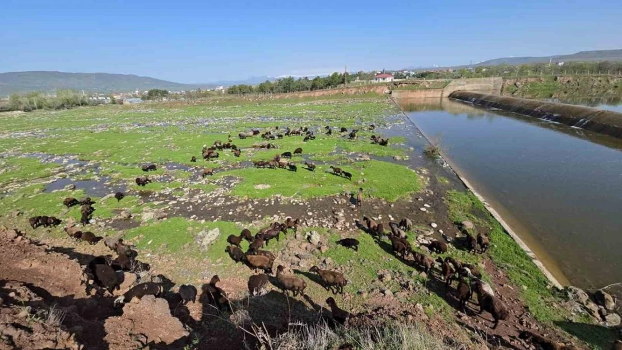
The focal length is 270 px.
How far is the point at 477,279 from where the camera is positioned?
26.9 ft

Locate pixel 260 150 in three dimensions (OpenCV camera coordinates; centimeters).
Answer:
(-448, -215, 2378)

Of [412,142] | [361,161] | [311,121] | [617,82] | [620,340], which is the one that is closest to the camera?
[620,340]

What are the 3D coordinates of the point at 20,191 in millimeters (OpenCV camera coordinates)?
(-17648, 1021, 16156)

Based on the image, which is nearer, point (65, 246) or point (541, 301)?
point (541, 301)

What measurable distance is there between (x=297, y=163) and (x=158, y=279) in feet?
42.9

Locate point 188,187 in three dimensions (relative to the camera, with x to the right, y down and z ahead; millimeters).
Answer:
(-7261, 764, 15773)

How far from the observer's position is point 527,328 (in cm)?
690

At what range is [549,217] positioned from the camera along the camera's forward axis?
12961 millimetres

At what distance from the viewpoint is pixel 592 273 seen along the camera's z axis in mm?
9211

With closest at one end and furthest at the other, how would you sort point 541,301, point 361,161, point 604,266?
point 541,301 < point 604,266 < point 361,161

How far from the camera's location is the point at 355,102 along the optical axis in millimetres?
66125

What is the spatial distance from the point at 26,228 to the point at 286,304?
1293 centimetres

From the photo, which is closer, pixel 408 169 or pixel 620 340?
pixel 620 340

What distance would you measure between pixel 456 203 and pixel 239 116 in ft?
140

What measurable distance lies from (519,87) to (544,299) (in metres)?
93.0

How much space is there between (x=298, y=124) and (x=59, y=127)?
4082 cm

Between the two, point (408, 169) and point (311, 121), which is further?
point (311, 121)

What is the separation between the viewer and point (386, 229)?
11.4 meters

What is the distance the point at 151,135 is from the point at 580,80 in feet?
366

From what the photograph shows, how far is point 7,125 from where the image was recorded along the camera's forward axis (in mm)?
49312

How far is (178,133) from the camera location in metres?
34.2

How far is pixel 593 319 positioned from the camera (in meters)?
7.13
